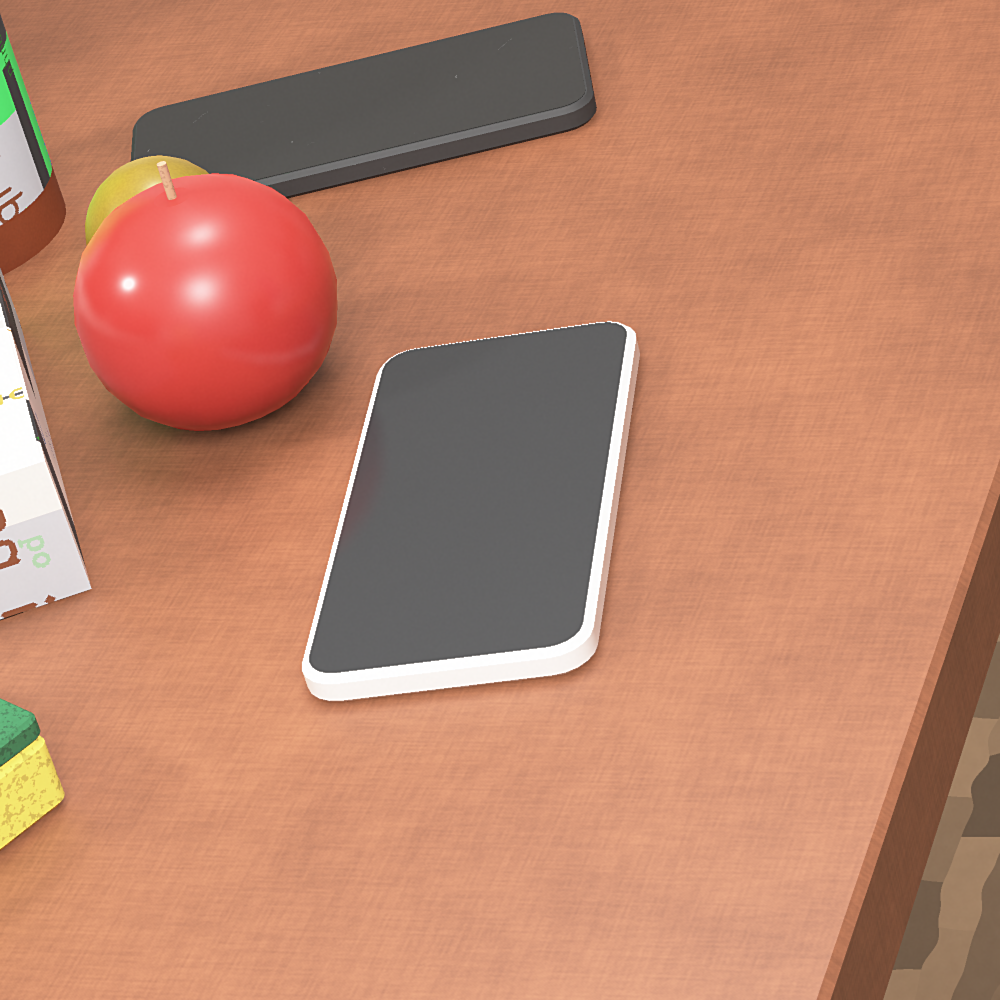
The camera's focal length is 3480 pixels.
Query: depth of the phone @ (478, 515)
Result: Somewhere near 850 millimeters.
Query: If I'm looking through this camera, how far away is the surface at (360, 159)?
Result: The surface at (360, 159) sits about 1025 millimeters away.
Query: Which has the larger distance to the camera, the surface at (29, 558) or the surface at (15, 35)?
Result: The surface at (15, 35) is the farther one.
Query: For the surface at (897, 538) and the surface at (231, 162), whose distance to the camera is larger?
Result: The surface at (231, 162) is further.
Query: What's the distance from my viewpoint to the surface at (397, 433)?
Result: It's 890 millimeters away.
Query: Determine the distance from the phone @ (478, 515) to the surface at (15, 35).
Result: roughly 399 millimeters
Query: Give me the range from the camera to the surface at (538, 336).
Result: 914 millimeters, roughly.
